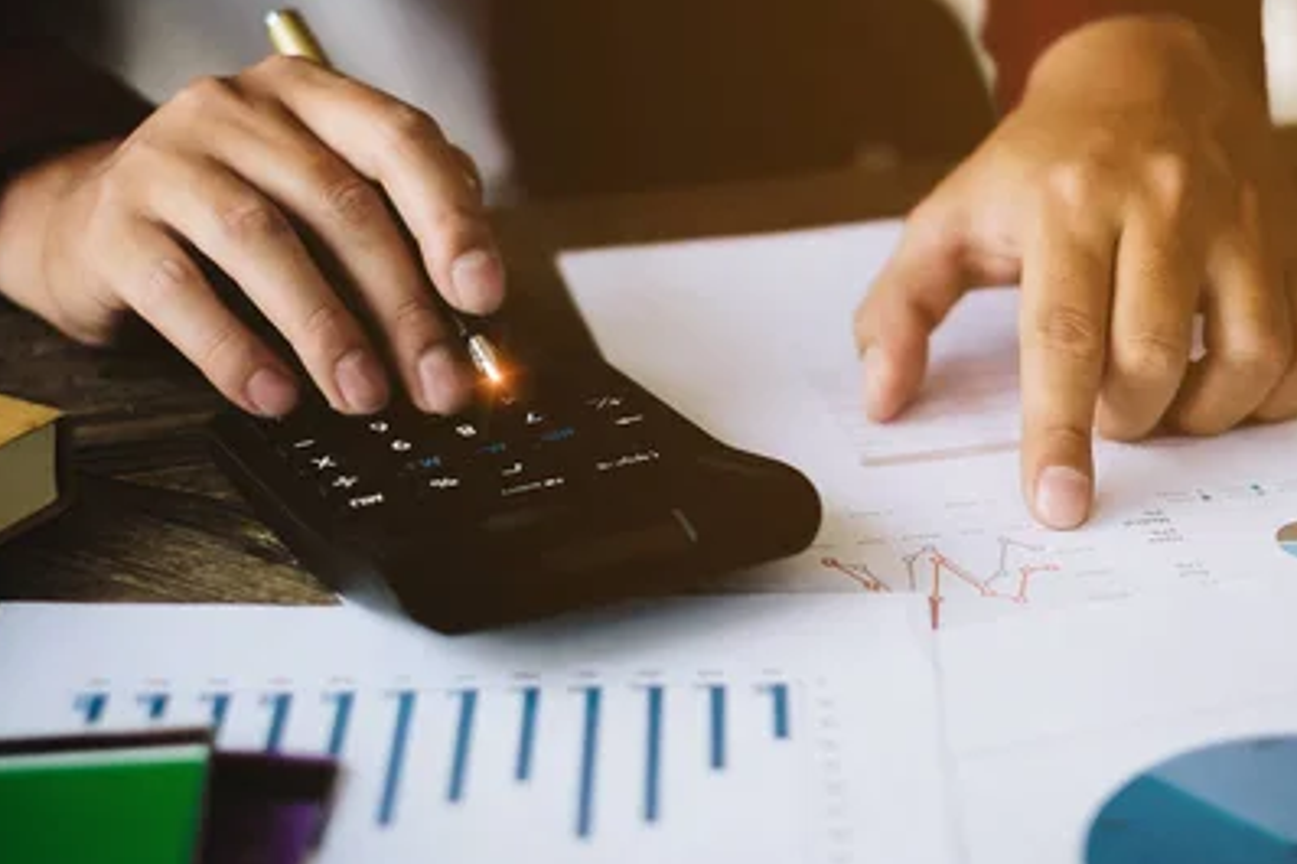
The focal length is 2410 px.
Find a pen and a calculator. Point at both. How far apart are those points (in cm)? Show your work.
Pen: pixel (311, 50), depth ≈ 75.9 cm
Calculator: pixel (513, 500), depth ≈ 61.3 cm
Offset across the image ≈ 16.1 cm
Depth offset = 75.9 - 61.3 = 14.6 cm
Total distance = √(offset across the image² + depth offset²) = √(16.1² + 14.6²) = 21.7 cm
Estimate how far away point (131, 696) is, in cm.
58.3
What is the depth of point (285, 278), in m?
0.664
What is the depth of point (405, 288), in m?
0.669
